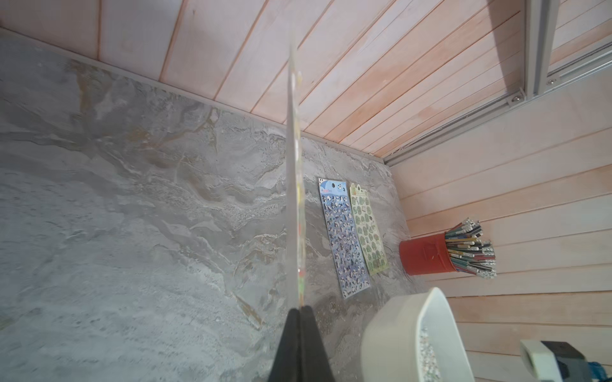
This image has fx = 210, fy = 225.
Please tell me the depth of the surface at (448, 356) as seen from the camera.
282 mm
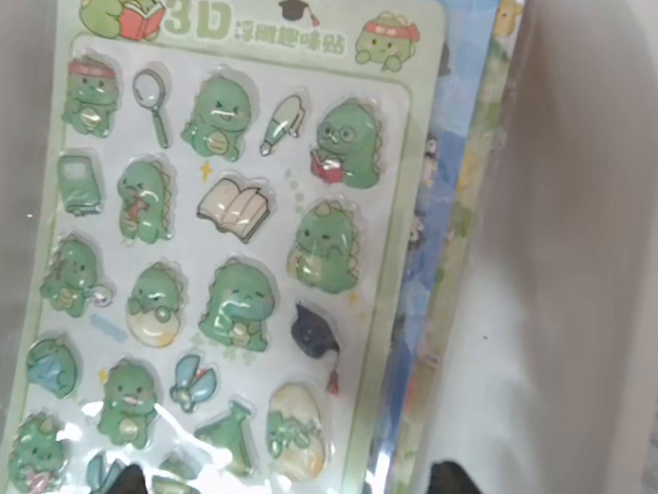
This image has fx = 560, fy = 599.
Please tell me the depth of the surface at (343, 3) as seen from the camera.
116 mm
